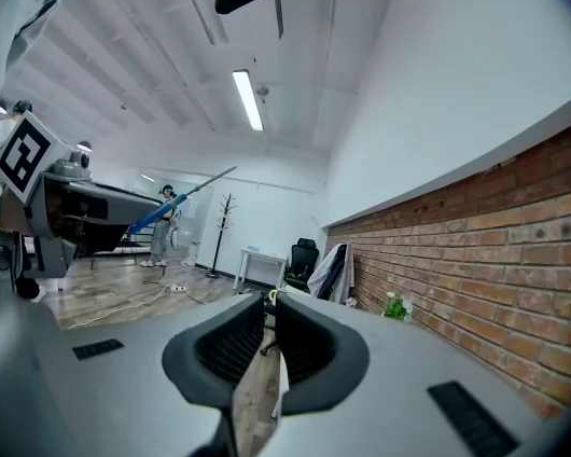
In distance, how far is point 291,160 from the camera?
3618 millimetres

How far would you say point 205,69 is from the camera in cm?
180.7

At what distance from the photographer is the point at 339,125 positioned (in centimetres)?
262.0

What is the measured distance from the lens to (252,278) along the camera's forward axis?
3.34m

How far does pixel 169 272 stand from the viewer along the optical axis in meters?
2.69

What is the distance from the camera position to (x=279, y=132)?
3321mm

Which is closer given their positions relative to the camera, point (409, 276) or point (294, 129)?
point (409, 276)

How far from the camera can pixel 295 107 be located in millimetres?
2461

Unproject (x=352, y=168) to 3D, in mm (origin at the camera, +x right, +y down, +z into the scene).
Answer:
(803, -687, 1778)

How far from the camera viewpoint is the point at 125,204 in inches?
4.74

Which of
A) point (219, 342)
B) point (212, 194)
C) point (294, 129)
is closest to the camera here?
point (219, 342)

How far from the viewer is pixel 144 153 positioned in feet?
12.01

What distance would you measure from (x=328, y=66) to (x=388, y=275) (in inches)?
96.57

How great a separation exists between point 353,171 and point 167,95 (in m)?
4.34

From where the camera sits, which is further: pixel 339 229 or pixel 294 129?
pixel 294 129

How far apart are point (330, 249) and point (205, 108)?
4106 mm

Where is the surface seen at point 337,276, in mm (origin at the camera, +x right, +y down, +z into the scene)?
(486, 447, 1479)

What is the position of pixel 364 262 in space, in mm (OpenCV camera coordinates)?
(727, 318, 1435)

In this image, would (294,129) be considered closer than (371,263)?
No

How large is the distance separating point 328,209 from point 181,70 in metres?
3.77

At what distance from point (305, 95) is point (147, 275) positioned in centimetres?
405.6

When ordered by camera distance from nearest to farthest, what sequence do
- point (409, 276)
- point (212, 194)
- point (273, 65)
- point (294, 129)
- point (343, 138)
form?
point (409, 276) < point (273, 65) < point (343, 138) < point (294, 129) < point (212, 194)

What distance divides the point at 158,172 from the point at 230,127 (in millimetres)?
2493
